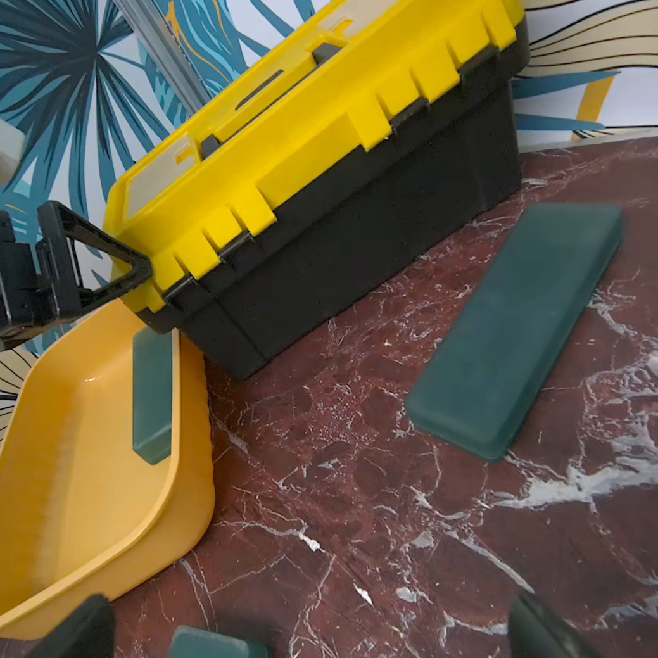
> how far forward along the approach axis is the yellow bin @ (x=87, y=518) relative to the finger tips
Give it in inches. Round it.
approx. 11 in
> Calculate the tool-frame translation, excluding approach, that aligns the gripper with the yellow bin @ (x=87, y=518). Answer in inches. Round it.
left: 9 in / down: 9 in
